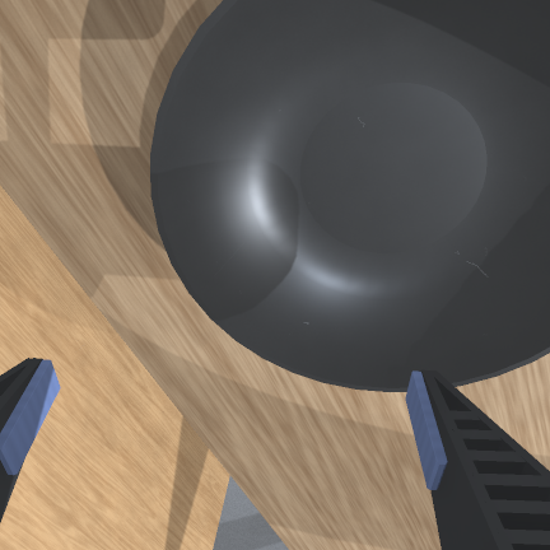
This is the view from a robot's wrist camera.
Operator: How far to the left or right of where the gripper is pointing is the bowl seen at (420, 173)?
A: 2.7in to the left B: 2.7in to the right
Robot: B
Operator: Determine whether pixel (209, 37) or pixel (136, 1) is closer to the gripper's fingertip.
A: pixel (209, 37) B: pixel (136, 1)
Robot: A
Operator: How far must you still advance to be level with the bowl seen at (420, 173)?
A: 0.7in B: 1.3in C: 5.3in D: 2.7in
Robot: C
